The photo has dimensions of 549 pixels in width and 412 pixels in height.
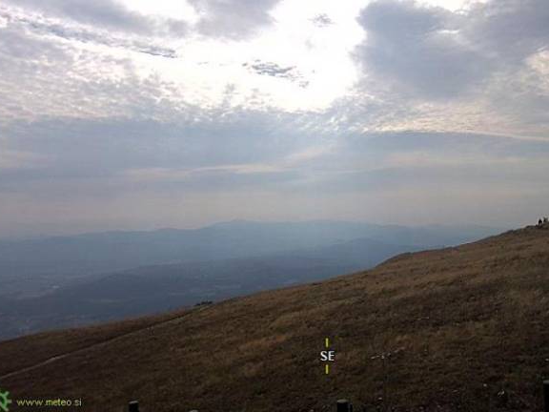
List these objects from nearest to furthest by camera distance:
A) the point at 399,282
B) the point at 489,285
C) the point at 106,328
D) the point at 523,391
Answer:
the point at 523,391, the point at 489,285, the point at 399,282, the point at 106,328

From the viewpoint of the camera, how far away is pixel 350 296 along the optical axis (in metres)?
45.4

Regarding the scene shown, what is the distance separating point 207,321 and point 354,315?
17478 mm

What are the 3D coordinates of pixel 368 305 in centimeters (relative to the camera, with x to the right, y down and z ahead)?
(716, 765, 3860)

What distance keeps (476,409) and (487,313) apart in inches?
504

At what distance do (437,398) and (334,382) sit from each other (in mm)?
5219

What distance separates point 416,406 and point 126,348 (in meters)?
31.1

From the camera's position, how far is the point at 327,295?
48.6m

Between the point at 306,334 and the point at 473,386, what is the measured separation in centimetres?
1514

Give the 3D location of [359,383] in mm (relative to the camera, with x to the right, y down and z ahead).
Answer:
(3842, 8066, 22791)

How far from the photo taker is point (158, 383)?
3007 centimetres

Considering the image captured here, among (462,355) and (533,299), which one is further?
(533,299)

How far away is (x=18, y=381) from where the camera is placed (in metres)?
39.2

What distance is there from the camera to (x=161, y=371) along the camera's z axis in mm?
32923

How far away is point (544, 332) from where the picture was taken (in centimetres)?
2467

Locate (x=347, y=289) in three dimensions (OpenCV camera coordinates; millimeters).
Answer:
(7218, 8334, 50065)

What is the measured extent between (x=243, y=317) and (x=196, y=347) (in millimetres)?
8956

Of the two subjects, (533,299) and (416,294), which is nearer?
(533,299)

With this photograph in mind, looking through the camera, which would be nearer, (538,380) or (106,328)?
(538,380)

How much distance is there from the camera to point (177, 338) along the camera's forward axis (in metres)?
43.4

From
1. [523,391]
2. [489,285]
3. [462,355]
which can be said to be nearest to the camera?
[523,391]

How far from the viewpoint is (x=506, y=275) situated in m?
38.9

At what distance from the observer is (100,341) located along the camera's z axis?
52.5 metres
